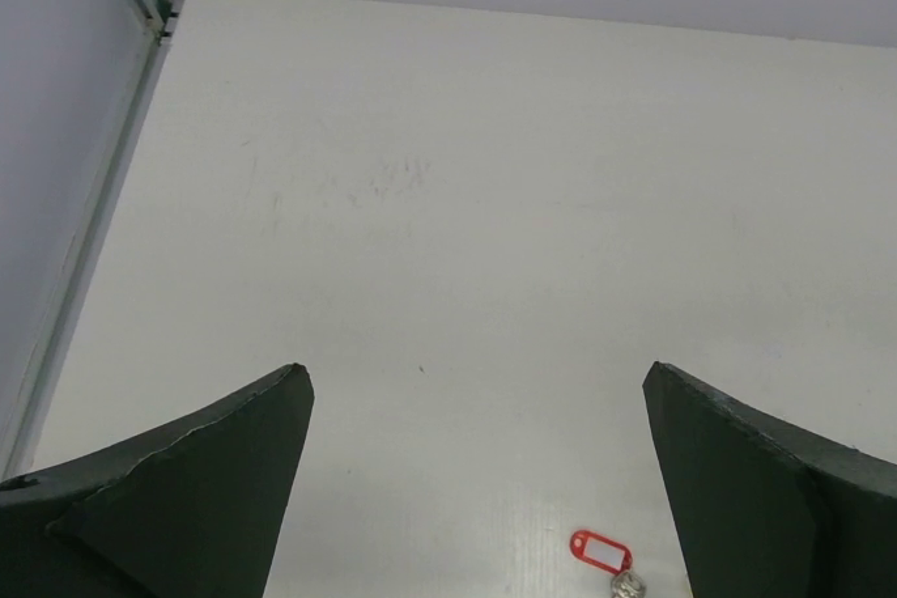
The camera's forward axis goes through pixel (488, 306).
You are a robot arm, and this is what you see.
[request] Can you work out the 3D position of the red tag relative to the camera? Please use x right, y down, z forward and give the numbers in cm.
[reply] (8.4, 18.6, 43.2)
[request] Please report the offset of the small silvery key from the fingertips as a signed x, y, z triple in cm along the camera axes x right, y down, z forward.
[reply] (10.7, 19.0, 27.4)
